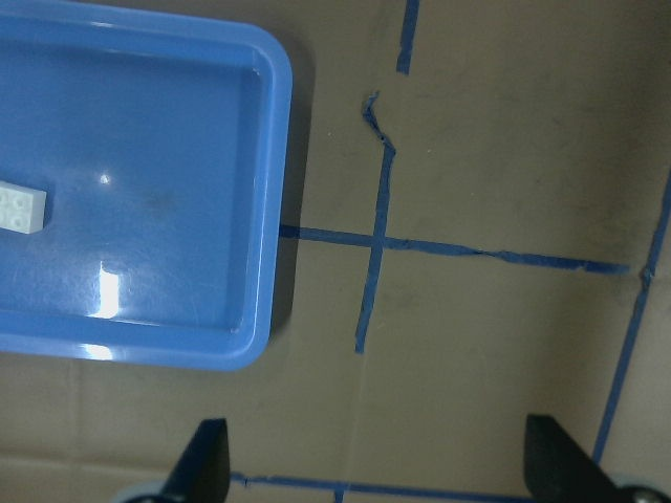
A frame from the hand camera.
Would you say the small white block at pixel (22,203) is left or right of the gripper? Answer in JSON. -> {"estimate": "left"}
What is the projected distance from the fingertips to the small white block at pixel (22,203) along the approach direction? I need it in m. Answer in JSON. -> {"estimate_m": 0.22}
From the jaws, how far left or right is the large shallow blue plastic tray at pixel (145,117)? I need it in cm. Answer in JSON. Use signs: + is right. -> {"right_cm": -16}
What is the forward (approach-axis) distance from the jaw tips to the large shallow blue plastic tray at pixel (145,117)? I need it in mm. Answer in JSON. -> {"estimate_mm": 235}
